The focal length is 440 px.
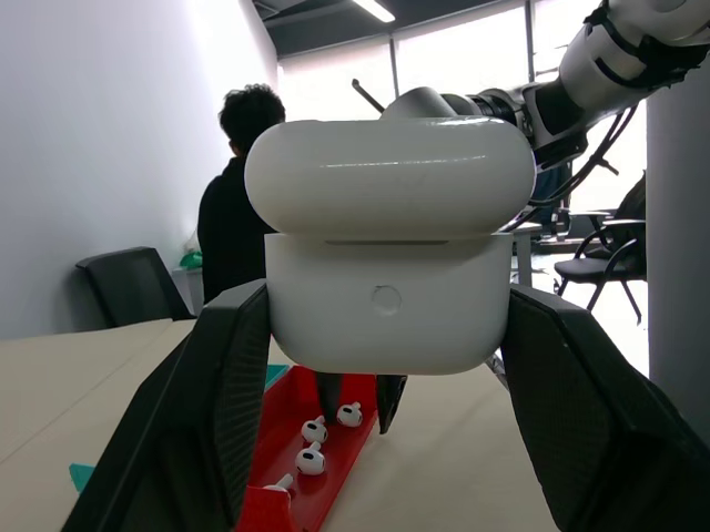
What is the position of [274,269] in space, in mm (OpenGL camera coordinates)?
(-16, 0, -90)

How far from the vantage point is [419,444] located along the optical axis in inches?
12.22

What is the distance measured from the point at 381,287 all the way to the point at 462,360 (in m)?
0.021

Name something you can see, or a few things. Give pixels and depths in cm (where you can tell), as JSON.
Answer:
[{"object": "person", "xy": [239, 200]}, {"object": "case", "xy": [388, 255], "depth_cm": 8.4}]

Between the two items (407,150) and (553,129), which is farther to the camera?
(553,129)

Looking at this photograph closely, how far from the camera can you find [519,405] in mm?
85

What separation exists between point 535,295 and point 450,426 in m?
0.271

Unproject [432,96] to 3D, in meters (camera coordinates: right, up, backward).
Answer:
(0.054, 0.118, -0.303)

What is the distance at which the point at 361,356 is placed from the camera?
89 millimetres

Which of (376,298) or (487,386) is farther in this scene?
(487,386)

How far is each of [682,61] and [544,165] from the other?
0.121 meters

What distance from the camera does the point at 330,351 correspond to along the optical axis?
8.9cm

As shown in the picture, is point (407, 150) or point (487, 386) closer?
point (407, 150)

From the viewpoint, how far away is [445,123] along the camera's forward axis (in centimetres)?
7.8

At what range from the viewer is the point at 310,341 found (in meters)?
0.090

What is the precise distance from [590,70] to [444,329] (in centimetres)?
29.2

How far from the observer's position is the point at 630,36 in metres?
0.268

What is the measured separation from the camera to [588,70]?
0.296 m
